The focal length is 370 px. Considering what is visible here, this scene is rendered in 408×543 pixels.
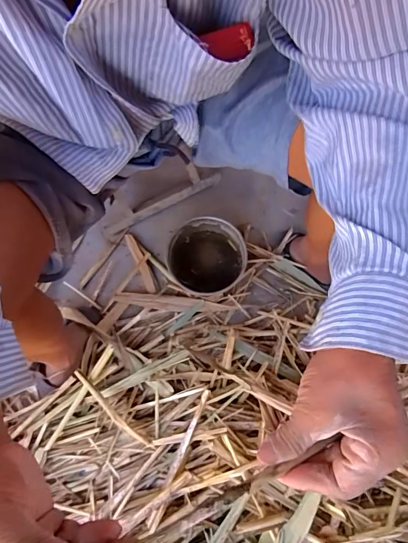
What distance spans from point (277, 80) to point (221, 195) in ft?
1.48

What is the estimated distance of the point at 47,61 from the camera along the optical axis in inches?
10.61

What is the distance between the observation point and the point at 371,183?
0.925ft

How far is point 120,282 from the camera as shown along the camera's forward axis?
807mm

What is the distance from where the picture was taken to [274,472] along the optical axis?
0.850 ft

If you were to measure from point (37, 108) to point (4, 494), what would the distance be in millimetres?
276

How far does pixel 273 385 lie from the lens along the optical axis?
0.69 metres

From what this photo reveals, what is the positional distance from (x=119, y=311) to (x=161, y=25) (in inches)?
24.00

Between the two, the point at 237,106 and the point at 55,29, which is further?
the point at 237,106

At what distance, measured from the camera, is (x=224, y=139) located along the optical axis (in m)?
0.49

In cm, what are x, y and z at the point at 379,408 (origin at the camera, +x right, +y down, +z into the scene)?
(11.3, 8.9, 24.2)

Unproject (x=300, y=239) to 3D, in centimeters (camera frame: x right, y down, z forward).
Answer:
(20.1, -6.7, 77.8)

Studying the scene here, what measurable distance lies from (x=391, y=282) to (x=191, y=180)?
63.5 centimetres

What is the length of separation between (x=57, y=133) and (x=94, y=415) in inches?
21.68

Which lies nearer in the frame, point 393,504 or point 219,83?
point 219,83

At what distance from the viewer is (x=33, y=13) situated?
24.1cm

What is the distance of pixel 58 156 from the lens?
1.426 ft

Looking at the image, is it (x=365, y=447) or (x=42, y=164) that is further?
(x=42, y=164)

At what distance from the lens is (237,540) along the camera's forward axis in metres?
0.65

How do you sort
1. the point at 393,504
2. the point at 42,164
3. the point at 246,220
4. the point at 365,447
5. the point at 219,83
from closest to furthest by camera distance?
the point at 365,447 < the point at 219,83 < the point at 42,164 < the point at 393,504 < the point at 246,220

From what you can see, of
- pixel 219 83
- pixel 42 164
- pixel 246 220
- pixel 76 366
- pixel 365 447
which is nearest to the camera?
pixel 365 447

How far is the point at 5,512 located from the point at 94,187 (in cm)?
35.2

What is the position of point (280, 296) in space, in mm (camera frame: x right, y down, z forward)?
(164, 53, 801)
